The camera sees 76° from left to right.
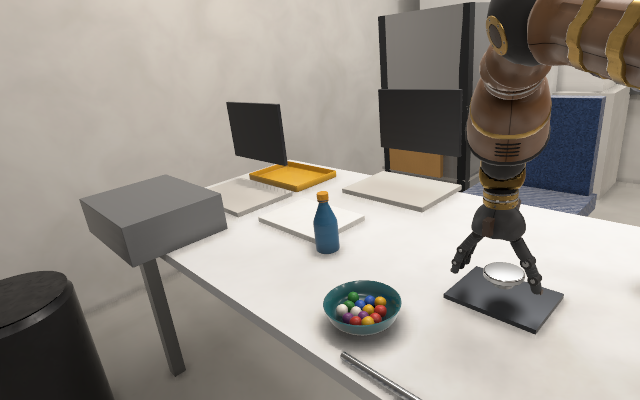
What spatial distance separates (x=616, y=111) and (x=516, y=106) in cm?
291.4

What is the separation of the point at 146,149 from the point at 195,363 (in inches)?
46.69

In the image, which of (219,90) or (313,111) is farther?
(313,111)

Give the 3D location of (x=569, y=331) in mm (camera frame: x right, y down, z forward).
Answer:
(438, 231, 718)

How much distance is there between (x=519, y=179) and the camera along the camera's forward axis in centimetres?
71.3

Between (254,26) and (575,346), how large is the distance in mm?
2476

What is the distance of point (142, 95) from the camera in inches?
86.70

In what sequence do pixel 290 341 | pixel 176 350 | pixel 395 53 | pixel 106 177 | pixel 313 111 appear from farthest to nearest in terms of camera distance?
pixel 313 111 > pixel 395 53 > pixel 106 177 > pixel 176 350 > pixel 290 341

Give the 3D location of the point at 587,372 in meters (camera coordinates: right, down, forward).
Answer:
(0.413, 0.266, 0.631)

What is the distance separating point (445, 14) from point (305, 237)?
1.493m

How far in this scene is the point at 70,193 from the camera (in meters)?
2.055

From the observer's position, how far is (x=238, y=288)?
0.957 m

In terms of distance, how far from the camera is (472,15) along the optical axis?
1954 millimetres

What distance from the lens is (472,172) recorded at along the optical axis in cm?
231.1

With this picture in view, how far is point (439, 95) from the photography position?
1341 millimetres

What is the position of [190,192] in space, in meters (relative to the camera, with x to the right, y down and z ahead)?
(-0.408, -0.024, 1.288)

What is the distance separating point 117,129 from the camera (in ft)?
7.050

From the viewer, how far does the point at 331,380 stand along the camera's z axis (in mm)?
1608

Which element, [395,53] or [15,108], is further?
[395,53]

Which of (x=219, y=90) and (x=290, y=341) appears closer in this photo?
(x=290, y=341)

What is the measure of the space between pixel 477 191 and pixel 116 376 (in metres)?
1.802

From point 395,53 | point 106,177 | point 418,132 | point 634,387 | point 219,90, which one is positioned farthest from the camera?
point 219,90

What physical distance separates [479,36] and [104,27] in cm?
187.4
